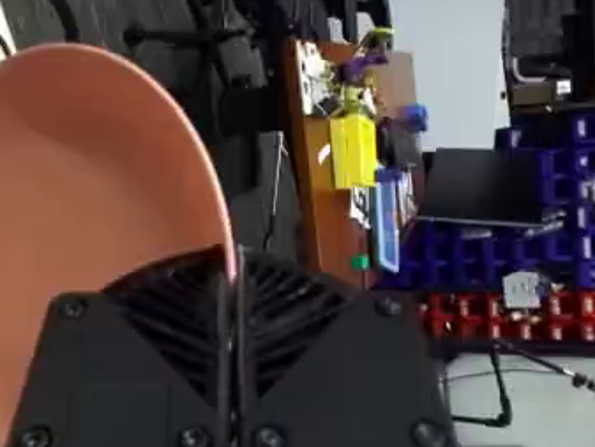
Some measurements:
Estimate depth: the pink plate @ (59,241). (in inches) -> 8.6 inches
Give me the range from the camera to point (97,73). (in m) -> 0.202 metres
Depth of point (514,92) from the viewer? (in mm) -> 3823 millimetres
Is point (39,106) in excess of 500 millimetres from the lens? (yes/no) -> no
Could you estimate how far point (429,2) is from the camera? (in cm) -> 372.7 centimetres
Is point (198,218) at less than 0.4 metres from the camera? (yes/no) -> yes
